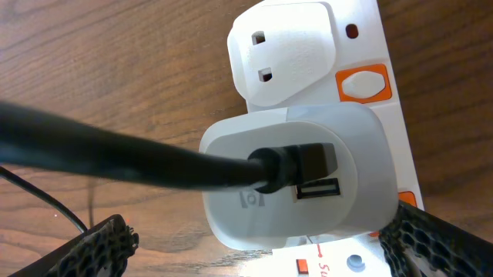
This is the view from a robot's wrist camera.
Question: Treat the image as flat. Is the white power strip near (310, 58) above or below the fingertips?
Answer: above

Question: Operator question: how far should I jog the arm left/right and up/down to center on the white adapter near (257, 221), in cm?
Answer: 0.5 right, 1.0 up

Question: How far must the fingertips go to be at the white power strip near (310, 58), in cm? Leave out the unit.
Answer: 7.5

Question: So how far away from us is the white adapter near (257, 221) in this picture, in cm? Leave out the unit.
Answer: 8.4

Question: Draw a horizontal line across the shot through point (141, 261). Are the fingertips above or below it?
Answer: above

